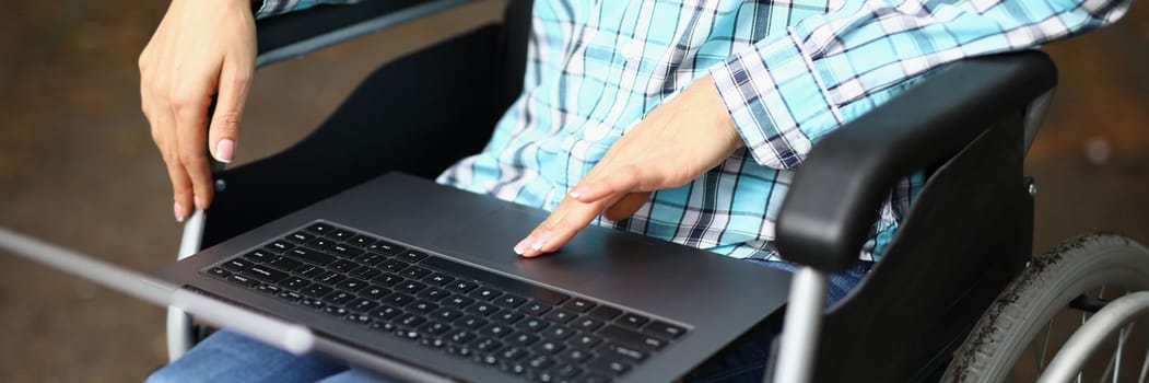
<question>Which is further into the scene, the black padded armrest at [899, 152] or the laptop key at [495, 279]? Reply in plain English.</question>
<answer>Checking the black padded armrest at [899, 152] against the laptop key at [495, 279], the farther from the camera turns out to be the laptop key.</answer>
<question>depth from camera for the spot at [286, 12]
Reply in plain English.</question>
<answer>The distance between the lens and the spot at [286, 12] is 1.5 m.</answer>
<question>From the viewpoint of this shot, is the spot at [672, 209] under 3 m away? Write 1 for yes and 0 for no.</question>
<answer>1</answer>
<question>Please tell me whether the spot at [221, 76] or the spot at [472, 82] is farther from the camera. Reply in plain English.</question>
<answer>Comparing the spot at [472, 82] and the spot at [221, 76], the more distant object is the spot at [472, 82].</answer>
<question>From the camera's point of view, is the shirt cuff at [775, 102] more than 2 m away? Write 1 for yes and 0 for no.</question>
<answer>0</answer>
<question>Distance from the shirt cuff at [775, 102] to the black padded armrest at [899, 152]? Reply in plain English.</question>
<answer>The estimated distance from the shirt cuff at [775, 102] to the black padded armrest at [899, 152] is 0.2 m.</answer>
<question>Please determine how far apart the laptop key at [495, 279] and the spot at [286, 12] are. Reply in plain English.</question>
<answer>Straight-line distance, the laptop key at [495, 279] to the spot at [286, 12]: 0.3 m.</answer>
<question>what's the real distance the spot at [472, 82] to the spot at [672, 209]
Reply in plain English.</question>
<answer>A straight line from the spot at [472, 82] to the spot at [672, 209] would be 0.4 m long.</answer>
